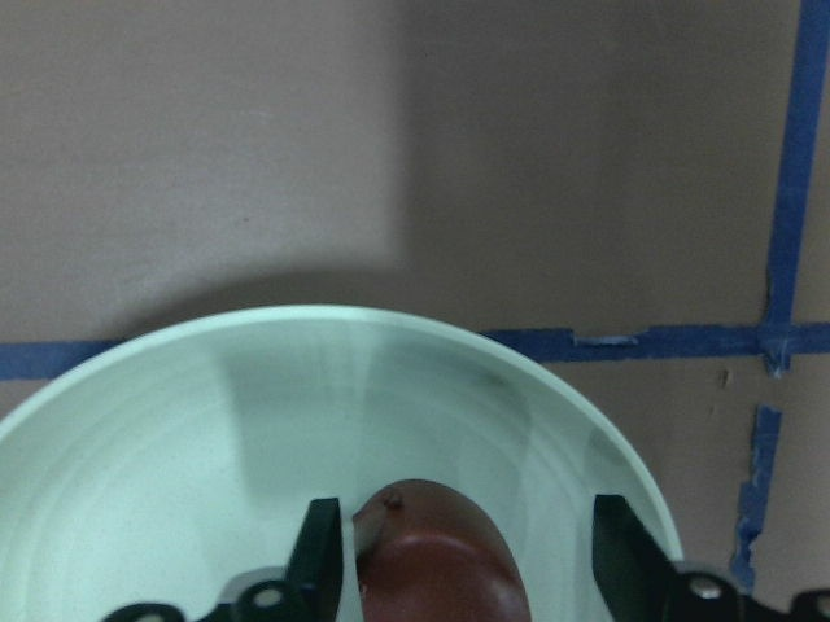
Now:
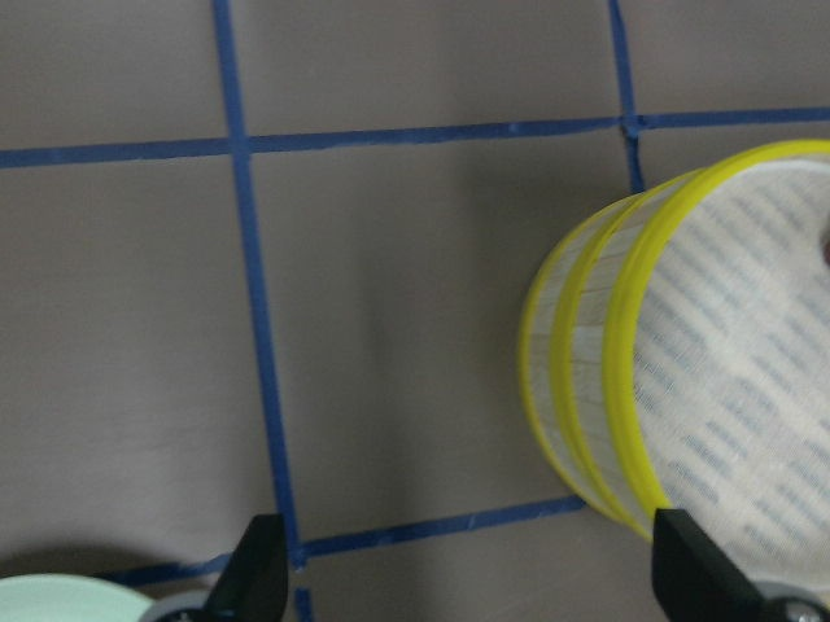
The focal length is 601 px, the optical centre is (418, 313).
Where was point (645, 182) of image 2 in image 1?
out of view
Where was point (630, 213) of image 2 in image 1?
out of view
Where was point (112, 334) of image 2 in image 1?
out of view
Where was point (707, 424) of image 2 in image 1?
out of view
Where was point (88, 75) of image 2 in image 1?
out of view
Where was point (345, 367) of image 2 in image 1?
out of view
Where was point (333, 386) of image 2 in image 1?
out of view
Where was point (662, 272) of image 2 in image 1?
out of view
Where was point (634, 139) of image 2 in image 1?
out of view
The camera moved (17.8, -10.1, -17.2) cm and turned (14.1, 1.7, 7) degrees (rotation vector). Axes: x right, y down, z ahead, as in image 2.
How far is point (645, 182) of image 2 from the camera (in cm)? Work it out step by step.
Same point in image 1: out of view, so can't triangulate
Depth: about 38.8 cm
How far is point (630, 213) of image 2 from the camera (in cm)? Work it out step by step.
Same point in image 1: out of view, so can't triangulate
Depth: about 30.6 cm
